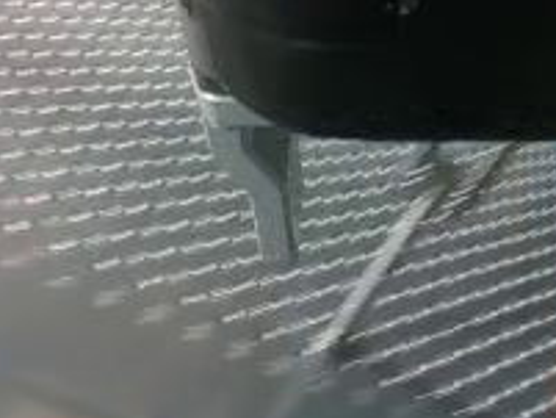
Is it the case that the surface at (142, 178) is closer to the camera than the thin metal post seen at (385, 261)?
nope
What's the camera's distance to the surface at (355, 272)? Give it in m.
0.441 m
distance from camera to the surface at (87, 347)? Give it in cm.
35.4 cm
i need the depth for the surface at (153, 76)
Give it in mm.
495 mm
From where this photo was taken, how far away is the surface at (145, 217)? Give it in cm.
41.5 cm
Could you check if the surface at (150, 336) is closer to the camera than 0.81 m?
yep
